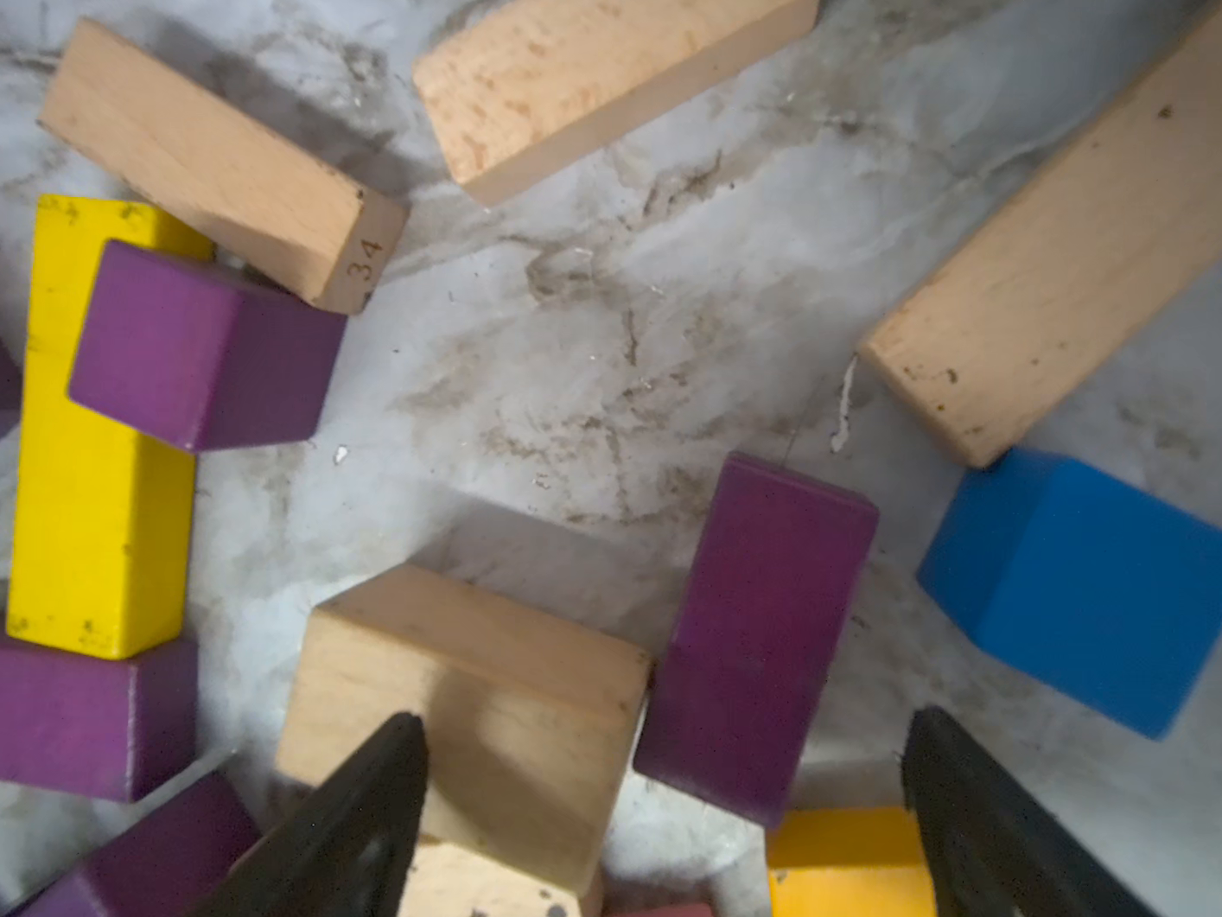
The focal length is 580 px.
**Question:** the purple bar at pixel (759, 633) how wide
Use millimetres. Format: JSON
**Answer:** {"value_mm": 28}

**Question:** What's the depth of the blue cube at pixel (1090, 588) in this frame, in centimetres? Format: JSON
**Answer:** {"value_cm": 8.3}

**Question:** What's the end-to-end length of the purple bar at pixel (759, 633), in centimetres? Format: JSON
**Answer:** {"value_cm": 5.9}

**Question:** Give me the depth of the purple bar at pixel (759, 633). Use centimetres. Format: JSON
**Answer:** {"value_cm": 10.5}

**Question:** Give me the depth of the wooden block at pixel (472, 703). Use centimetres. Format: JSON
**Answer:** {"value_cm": 9.7}

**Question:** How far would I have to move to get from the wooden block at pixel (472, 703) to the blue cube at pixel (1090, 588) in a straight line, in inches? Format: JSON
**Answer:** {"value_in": 3.8}

